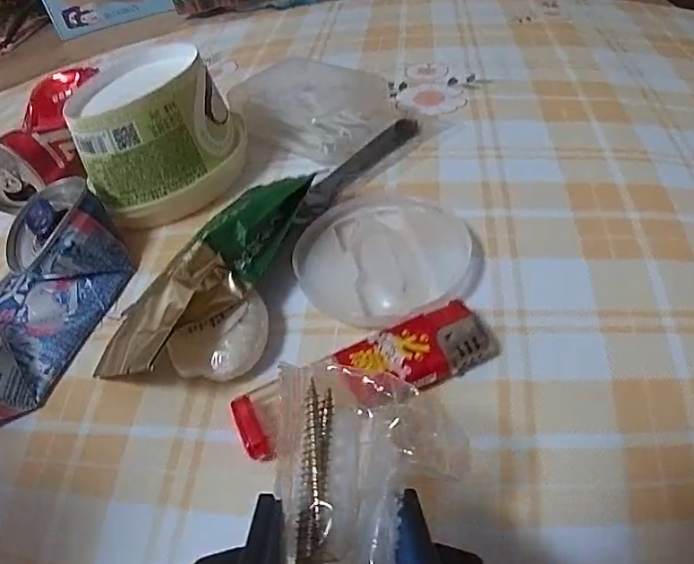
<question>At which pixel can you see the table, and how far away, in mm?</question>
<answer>(650, 178), 229 mm</answer>
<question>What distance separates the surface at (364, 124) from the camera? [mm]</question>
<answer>About 270 mm</answer>
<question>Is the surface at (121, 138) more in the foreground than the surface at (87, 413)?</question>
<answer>No</answer>
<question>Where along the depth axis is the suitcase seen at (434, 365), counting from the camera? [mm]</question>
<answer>I can't find the suitcase in this picture.</answer>
